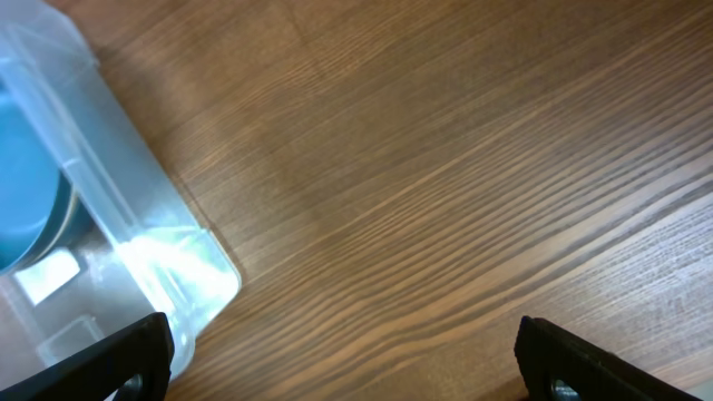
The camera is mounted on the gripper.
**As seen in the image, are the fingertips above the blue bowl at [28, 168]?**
no

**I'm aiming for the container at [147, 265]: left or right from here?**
left

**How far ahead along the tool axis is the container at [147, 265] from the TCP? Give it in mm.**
approximately 124 mm

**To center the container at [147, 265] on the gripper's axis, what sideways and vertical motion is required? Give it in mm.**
136 mm left, then 67 mm down

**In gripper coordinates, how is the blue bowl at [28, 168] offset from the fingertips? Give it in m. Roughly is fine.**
0.32 m left, then 0.05 m down, then 0.26 m forward

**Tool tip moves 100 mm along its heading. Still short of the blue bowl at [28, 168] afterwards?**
yes

